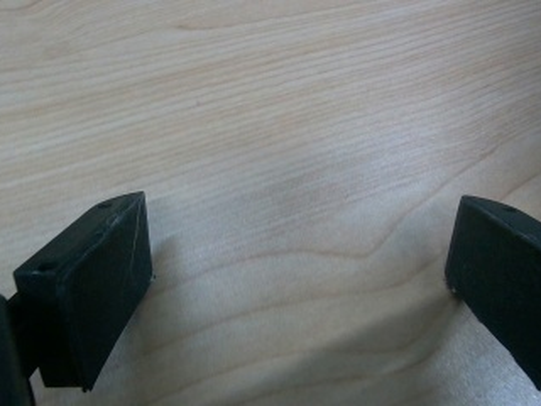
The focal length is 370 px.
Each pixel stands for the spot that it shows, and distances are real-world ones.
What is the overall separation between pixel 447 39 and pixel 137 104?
0.119 m

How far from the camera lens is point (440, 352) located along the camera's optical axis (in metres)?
0.092

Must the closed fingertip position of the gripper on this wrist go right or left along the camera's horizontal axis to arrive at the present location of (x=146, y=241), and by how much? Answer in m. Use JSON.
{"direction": "left", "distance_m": 0.037}

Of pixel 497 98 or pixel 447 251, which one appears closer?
pixel 447 251

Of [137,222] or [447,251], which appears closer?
[137,222]

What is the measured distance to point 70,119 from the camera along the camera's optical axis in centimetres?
12.2

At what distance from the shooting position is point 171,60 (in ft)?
0.444

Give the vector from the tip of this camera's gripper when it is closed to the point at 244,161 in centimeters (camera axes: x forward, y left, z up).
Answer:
(0.2, 1.6, 2.1)

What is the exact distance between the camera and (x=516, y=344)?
0.071m

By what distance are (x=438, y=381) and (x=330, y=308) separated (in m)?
0.030

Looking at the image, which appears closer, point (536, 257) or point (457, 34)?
point (536, 257)

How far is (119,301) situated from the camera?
2.94 inches

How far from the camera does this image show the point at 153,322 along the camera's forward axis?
3.70 inches

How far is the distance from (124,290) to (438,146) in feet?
0.336

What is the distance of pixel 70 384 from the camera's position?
0.211 feet

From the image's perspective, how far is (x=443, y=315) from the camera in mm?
96

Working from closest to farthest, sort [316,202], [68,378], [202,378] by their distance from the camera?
[68,378]
[202,378]
[316,202]

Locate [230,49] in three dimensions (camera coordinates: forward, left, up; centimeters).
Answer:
(13.8, 1.5, 5.8)

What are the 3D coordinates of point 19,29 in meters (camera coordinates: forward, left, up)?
(0.142, 0.099, 0.068)

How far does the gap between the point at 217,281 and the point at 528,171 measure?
0.102 meters

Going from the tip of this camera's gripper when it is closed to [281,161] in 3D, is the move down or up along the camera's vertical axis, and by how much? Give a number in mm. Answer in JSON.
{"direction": "up", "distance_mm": 21}

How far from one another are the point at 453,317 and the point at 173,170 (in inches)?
3.54

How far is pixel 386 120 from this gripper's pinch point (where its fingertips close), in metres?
0.048

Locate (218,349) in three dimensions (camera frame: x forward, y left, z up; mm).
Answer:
(92, 13, -37)

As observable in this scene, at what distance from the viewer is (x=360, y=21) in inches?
5.77

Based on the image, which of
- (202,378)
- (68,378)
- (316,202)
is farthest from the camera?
(316,202)
